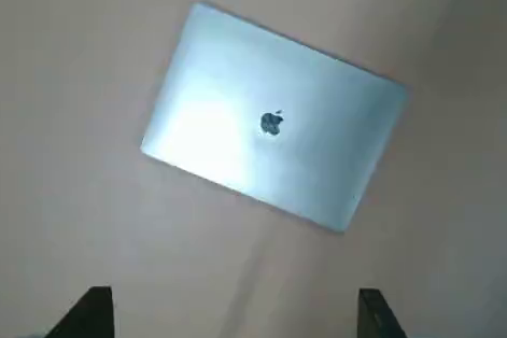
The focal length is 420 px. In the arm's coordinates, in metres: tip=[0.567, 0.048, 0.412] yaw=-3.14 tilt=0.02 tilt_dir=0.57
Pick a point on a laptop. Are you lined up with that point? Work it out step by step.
Laptop: at (269, 117)
Spot straight below the gripper: (263, 154)
Error right in the image ~ 0.008 m
Error up in the image ~ 0.050 m
Image right, in the arm's axes = (cos(yaw), sin(yaw)) = (cos(-3.14), sin(-3.14)) = (-1.000, -0.002)
Image up, in the arm's axes = (-sin(yaw), cos(yaw)) = (0.002, -1.000)
Move = error right * image right + error up * image up = 0.008 * (-1.000, -0.002) + 0.050 * (0.002, -1.000) = (-0.008, -0.050) m
Goal = tip + move = (0.567, 0.048) + (-0.008, -0.050) = (0.559, -0.002) m
Length of the move = sqrt((-0.008)**2 + (-0.050)**2) = 0.051 m
Lined up (within 0.02 m)? 0.051 >= 0.02, so no
